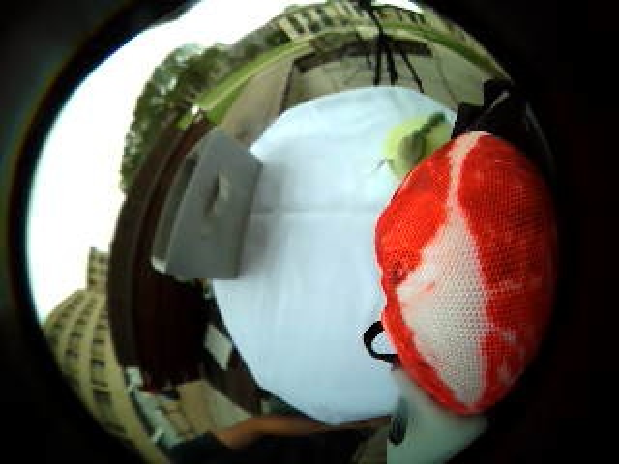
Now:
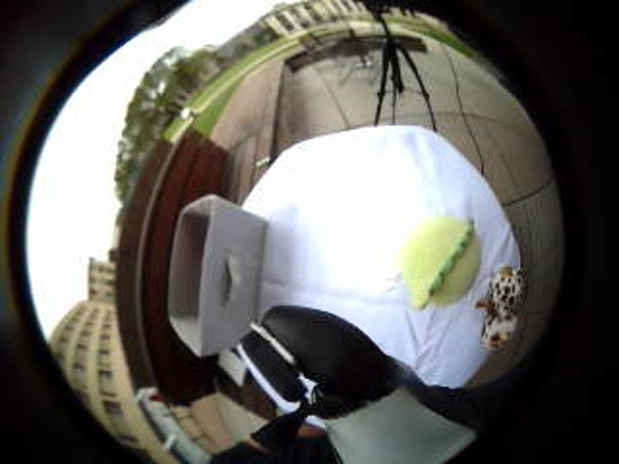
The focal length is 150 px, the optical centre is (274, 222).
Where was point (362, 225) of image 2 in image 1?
[350, 144]
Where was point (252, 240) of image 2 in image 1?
[245, 173]
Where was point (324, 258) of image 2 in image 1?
[314, 177]
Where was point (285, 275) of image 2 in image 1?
[273, 202]
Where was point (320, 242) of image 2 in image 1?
[310, 166]
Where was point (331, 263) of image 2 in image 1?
[322, 181]
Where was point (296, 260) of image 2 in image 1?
[287, 185]
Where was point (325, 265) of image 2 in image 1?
[316, 184]
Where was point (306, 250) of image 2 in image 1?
[297, 175]
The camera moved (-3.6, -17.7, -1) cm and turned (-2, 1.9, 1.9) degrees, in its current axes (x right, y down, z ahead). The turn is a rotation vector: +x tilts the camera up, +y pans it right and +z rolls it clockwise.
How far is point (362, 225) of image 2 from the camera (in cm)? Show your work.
Match in image 1: (350, 144)
Lens distortion: too large to triangulate
Estimated depth ≈ 27.2 cm
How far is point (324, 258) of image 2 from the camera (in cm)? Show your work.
Match in image 1: (314, 177)
Lens distortion: small
Without the rotation = (314, 177) rotated by (2, -1.9, -1.9) degrees = (308, 170)
Parallax in y = 170 - 258 = -88 px
Pixels from centre = 170 - 222 = -52 px
Depth = (focal length × move down - pixels from centre × move ahead) / parallax = (150 × (-17.7) - (-52) × (-1)) / (-88) = (-2655 - 52) / (-88) = -2707 / (-88) = 30.8 cm
